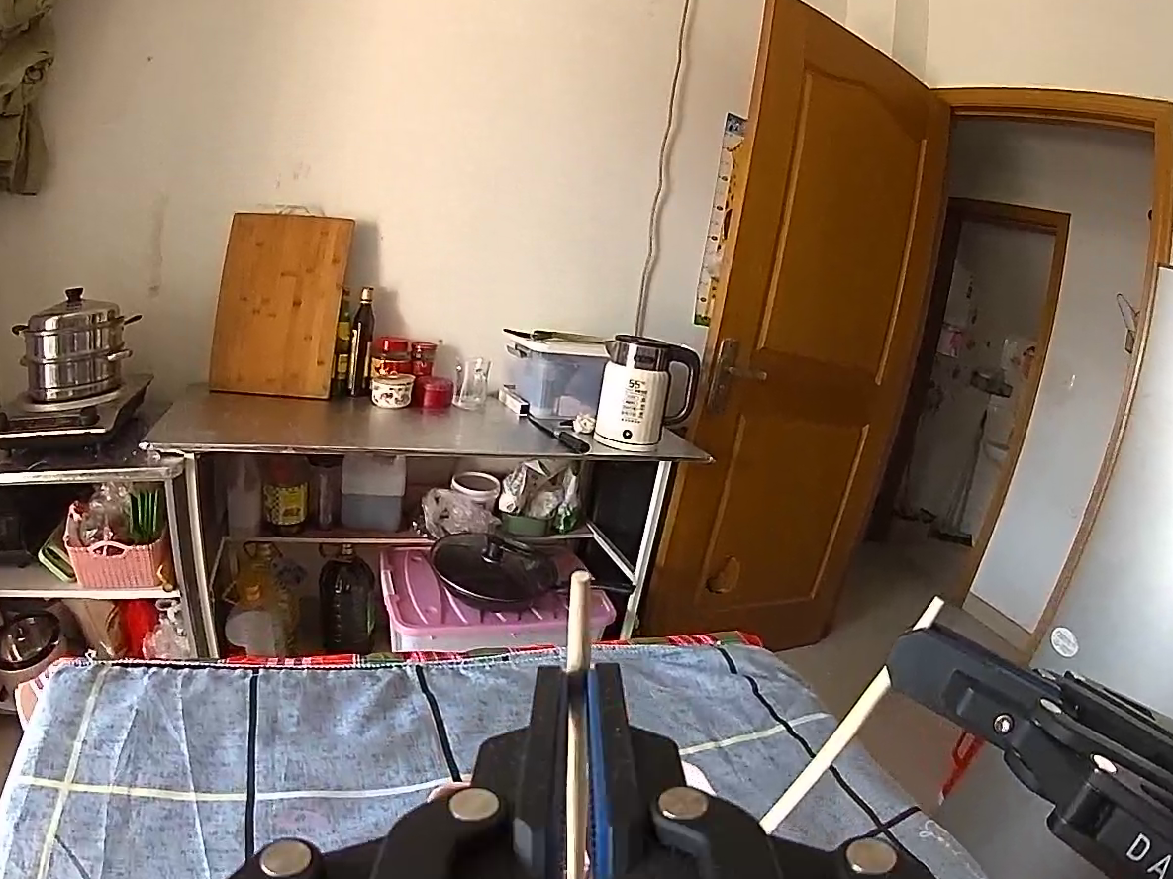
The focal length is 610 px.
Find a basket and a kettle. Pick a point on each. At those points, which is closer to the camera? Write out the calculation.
Basket: at (112, 565), depth ~ 93.4 cm
Kettle: at (634, 396), depth ~ 126.2 cm
Depths: 93.4 < 126.2
Closer to the camera: basket
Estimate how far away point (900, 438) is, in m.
3.033
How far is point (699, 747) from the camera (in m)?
0.526
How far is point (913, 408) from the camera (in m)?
3.015
